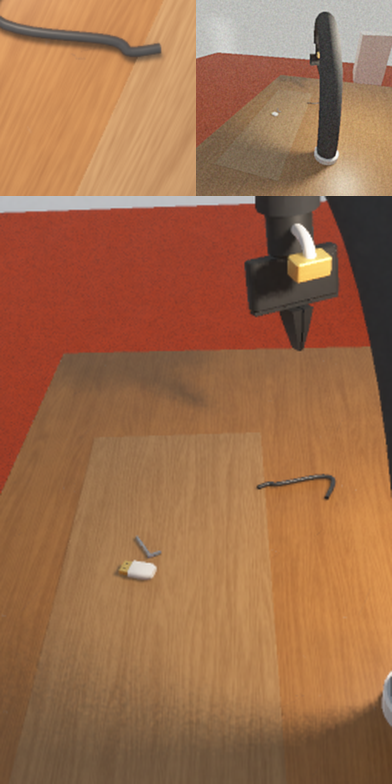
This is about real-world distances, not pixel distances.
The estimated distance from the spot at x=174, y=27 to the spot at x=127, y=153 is 8 cm.
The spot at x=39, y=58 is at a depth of 28 cm.
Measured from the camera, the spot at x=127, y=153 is 29 cm away.
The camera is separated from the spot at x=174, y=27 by 29 cm.
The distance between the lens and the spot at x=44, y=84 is 28 cm.
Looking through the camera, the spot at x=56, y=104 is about 28 cm away.
